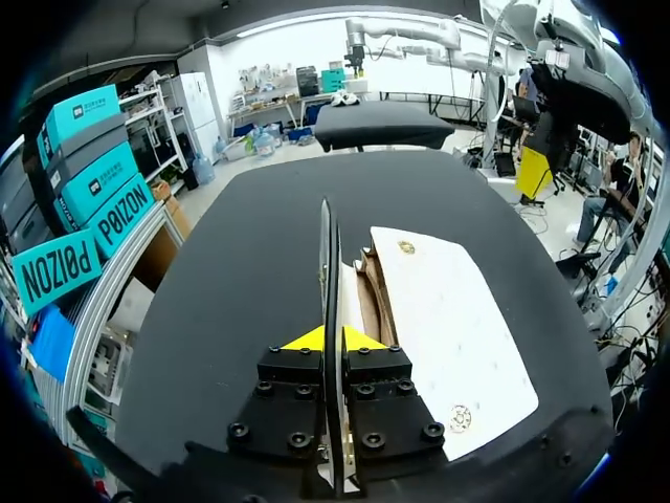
Operator: Compare the depth of the spot at pixel (369, 361) and the spot at pixel (216, 153). Which is farther? Tell me briefly.
Robot: Looks like the spot at pixel (216, 153).
Operator: How far back from the lens is the spot at pixel (293, 92) in m? Tell me briefly.
Robot: 3.5 m.
Operator: Of the spot at pixel (302, 366) and the spot at pixel (227, 80), is the latter farther from the camera? True or false?
Robot: true
